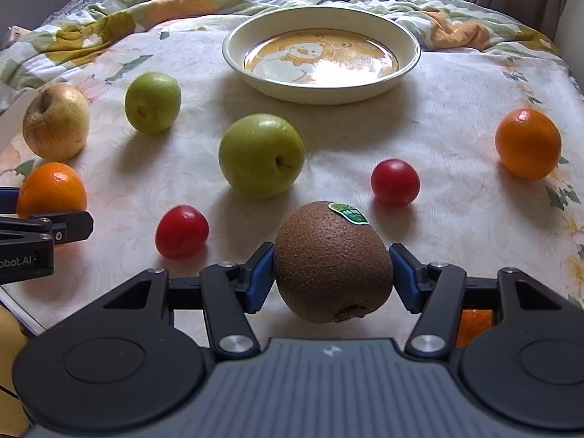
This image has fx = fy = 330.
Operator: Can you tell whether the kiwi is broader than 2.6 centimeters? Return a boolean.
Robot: True
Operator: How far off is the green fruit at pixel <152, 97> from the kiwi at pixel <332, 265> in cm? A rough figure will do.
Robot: 20 centimeters
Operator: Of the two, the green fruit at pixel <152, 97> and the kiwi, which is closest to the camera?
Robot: The kiwi
